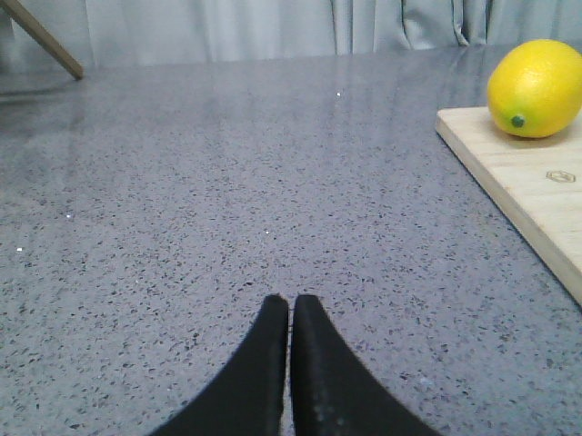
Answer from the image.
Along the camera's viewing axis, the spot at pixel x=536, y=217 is twenty-five centimetres out.
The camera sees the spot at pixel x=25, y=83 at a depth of sixty-three centimetres.
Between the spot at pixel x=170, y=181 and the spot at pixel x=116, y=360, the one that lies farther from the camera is the spot at pixel x=170, y=181.
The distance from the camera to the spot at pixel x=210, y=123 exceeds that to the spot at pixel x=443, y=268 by twenty-two centimetres.
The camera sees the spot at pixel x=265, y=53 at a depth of seventy centimetres.
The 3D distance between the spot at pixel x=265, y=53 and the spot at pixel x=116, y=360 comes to fifty-nine centimetres.
